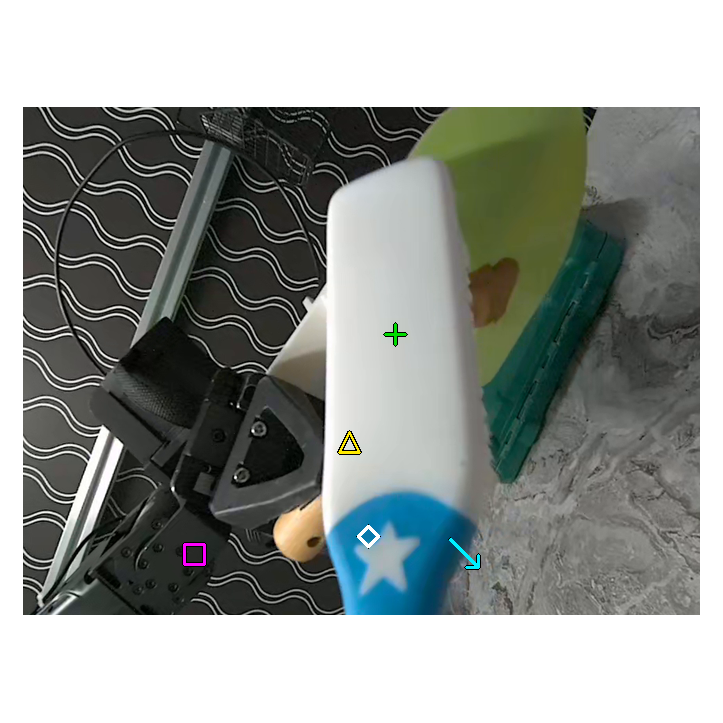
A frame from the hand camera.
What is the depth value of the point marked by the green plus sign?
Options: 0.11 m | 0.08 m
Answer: 0.11 m
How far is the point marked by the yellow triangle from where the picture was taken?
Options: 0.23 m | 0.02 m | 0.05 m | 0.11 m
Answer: 0.11 m
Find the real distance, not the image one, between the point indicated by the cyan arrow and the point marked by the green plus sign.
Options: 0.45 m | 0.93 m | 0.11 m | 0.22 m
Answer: 0.45 m
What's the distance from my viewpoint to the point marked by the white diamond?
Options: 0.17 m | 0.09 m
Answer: 0.09 m
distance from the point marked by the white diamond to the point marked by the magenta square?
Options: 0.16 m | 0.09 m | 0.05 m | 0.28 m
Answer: 0.28 m
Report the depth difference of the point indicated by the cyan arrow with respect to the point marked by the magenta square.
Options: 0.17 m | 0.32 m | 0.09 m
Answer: 0.17 m
